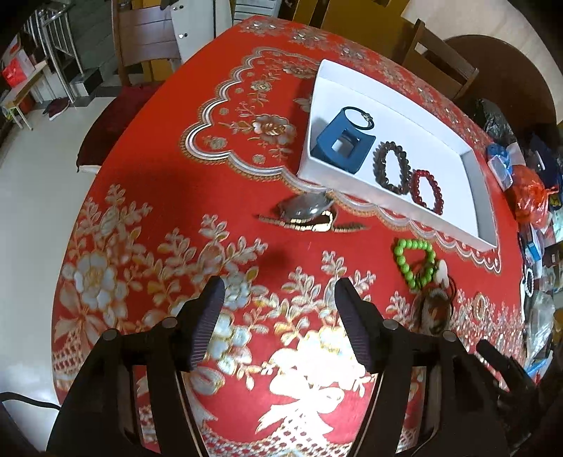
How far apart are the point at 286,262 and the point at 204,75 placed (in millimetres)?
261

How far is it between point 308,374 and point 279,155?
0.198 meters

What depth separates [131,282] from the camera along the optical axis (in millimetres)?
139

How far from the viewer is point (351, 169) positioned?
18.0 cm

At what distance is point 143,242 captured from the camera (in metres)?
0.150

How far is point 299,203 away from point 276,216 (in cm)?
2.4

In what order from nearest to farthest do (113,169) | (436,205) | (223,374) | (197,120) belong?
(223,374), (113,169), (197,120), (436,205)

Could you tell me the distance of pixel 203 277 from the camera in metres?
0.153

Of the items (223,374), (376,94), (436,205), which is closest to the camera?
(223,374)

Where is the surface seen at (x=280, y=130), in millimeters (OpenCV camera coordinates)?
(2, -104, 211)

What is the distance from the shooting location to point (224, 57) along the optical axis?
0.800 feet

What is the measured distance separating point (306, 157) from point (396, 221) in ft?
0.396

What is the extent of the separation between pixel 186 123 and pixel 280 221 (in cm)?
14.4

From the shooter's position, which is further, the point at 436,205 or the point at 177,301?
the point at 436,205

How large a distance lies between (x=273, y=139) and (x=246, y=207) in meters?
0.080

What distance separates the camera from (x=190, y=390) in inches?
4.83

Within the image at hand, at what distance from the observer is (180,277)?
0.149 m

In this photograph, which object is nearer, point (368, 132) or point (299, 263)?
point (299, 263)

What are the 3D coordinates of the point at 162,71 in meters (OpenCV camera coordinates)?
(-0.650, -0.883, 0.834)

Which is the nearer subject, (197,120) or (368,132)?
(197,120)

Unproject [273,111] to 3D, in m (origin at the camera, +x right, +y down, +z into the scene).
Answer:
(-0.006, -0.134, 0.219)

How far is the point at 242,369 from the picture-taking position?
137 millimetres

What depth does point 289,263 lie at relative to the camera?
0.170 m
